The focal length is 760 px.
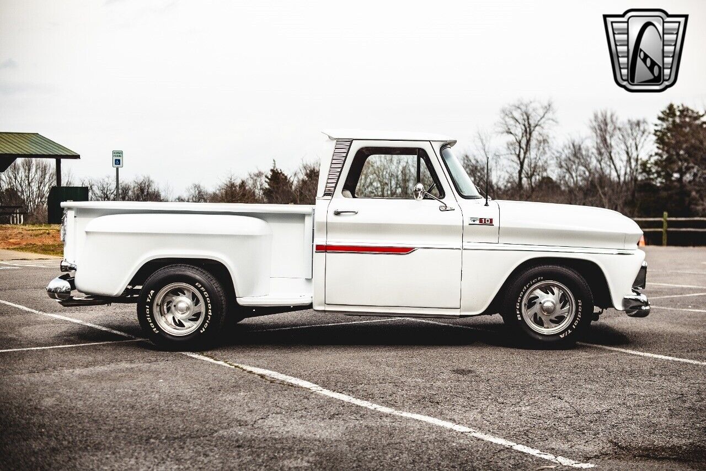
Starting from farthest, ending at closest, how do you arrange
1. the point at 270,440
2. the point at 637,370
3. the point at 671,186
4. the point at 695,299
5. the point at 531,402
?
1. the point at 671,186
2. the point at 695,299
3. the point at 637,370
4. the point at 531,402
5. the point at 270,440

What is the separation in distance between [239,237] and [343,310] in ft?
3.90

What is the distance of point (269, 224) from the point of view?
23.5ft

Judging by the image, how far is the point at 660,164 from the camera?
59.8 m

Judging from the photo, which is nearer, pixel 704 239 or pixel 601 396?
pixel 601 396

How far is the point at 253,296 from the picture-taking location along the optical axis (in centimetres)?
712

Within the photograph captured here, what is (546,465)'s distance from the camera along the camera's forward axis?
409 centimetres

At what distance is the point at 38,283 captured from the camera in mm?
13320

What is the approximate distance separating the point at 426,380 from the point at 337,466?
2.09m

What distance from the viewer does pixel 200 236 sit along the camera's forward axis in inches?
277

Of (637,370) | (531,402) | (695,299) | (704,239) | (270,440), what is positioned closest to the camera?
(270,440)

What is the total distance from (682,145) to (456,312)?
55.0 metres

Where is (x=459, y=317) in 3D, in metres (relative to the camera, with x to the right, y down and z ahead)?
(1.01, 0.77, 7.18)

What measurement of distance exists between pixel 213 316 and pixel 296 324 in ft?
6.85

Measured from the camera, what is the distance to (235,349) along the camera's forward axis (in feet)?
23.8

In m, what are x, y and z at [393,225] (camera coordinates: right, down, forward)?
(0.38, -0.10, 7.12)

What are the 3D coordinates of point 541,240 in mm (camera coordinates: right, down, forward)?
(1789, 47, 7199)

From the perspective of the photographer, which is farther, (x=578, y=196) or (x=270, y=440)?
(x=578, y=196)

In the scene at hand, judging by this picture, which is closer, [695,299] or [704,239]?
[695,299]

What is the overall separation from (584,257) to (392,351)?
203 centimetres

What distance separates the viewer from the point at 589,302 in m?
7.12

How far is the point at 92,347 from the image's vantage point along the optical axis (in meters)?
7.30

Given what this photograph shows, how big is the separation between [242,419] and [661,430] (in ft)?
8.65
